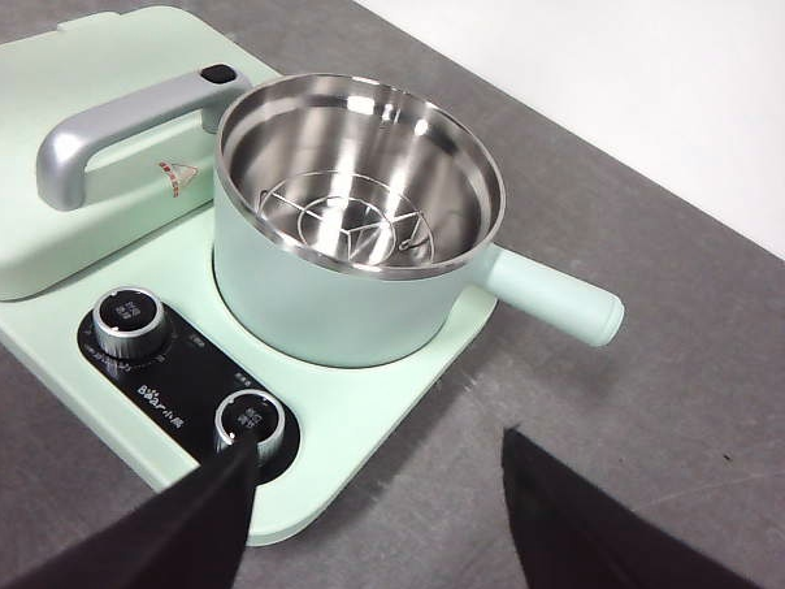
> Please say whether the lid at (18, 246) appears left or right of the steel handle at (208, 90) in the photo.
left
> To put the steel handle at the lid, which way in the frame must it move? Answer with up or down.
down
